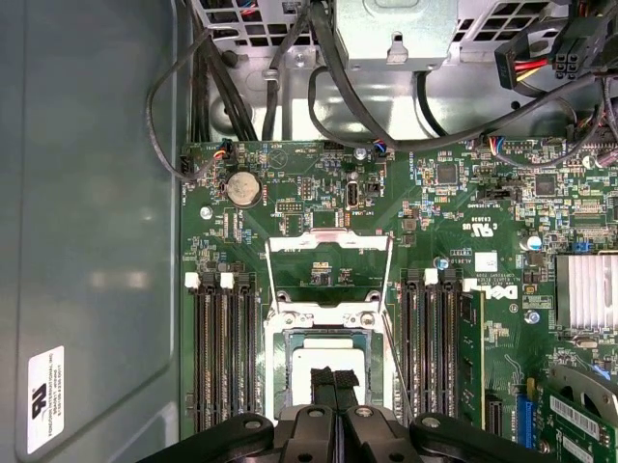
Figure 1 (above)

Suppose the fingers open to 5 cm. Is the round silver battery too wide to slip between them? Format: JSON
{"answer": false}
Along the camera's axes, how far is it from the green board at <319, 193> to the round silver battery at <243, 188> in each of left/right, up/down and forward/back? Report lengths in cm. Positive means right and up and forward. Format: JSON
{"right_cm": -4.6, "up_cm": 0.2, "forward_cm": -0.4}
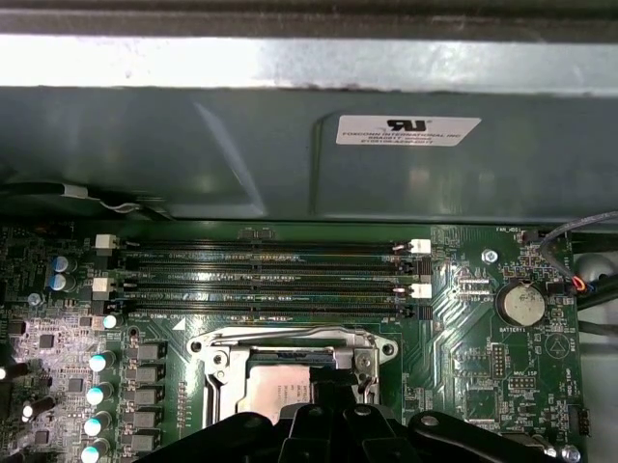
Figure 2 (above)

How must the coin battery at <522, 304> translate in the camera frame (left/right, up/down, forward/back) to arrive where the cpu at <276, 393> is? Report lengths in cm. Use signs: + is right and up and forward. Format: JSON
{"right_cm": -11.9, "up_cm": -4.0, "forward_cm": -0.7}
